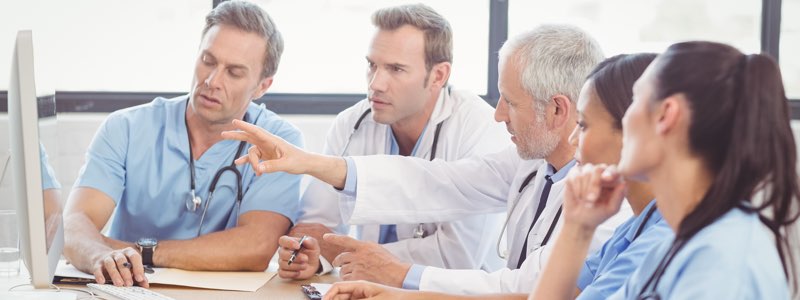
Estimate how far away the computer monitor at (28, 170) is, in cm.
207.7
